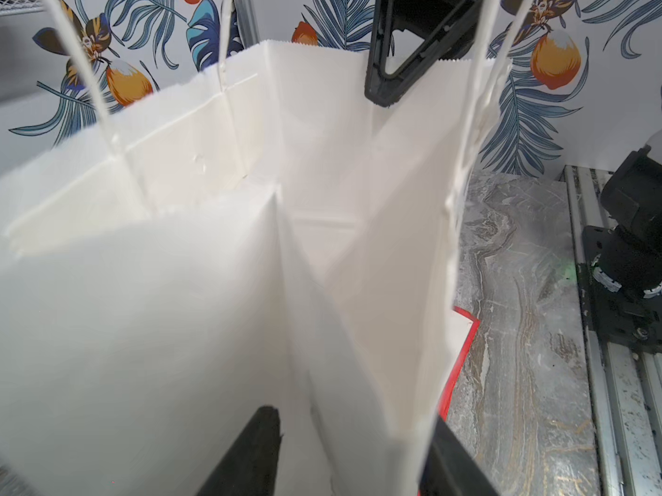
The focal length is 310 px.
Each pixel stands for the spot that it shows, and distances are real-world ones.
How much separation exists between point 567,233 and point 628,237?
0.420 ft

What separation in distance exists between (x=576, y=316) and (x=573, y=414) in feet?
0.400

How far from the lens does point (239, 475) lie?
0.069 metres

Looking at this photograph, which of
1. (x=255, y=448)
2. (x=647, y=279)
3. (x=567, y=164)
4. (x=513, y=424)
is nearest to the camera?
(x=255, y=448)

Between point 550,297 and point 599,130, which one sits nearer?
point 550,297

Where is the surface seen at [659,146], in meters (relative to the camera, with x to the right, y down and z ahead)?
(0.329, -0.095, 0.296)

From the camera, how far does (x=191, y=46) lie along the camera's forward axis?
675 mm

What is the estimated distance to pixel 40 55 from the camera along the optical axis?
1.551 feet

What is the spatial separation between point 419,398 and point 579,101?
682 mm

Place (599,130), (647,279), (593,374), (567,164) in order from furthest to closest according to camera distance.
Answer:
(567,164)
(599,130)
(647,279)
(593,374)

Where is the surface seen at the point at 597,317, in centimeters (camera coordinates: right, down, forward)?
(30.9, 7.5, 34.8)

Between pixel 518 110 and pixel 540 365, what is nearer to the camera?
pixel 540 365

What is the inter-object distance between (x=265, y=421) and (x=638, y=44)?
27.97 inches

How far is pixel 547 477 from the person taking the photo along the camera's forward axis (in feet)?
0.829

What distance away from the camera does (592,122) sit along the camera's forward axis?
1.793ft

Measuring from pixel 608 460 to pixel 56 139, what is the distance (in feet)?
2.570

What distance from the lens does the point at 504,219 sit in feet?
1.652

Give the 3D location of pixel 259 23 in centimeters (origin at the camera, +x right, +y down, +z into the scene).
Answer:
(-17.1, -50.5, 76.2)

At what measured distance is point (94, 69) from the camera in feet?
1.750

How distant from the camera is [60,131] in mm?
516

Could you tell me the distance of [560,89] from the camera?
1.775 ft

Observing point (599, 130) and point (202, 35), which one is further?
point (202, 35)

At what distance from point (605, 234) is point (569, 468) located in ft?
1.096
